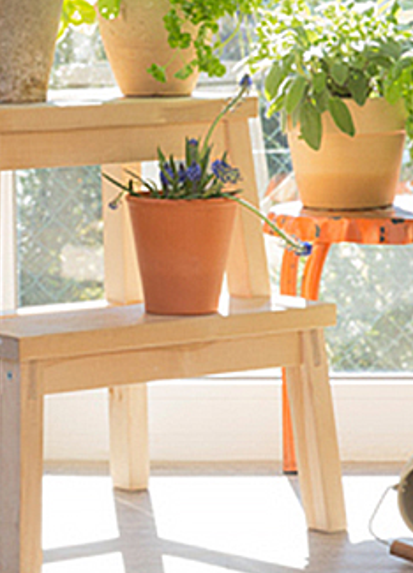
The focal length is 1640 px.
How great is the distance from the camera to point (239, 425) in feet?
10.5

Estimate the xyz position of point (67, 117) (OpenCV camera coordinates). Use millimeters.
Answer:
(-209, -256, 2472)

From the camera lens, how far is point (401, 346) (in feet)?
10.6

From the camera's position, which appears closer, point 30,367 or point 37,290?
point 30,367

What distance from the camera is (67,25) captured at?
107 inches

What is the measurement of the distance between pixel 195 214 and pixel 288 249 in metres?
0.45

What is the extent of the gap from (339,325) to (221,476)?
1.29 feet

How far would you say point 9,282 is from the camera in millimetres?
3188

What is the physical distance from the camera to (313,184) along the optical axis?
2811mm

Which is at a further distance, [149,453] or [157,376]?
[149,453]

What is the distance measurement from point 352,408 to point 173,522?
551mm

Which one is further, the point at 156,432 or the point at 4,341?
the point at 156,432

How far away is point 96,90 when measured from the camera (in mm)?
2873

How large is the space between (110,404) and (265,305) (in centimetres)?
46

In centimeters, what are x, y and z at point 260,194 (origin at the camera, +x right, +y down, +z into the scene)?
(11, -18, 319)

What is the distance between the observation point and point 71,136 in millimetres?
2506

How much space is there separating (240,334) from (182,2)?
527mm

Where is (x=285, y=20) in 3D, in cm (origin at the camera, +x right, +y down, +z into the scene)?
(13, -44, 269)

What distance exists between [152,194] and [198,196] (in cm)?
8

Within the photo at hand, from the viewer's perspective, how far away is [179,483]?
302cm

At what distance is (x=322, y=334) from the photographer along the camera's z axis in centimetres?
265
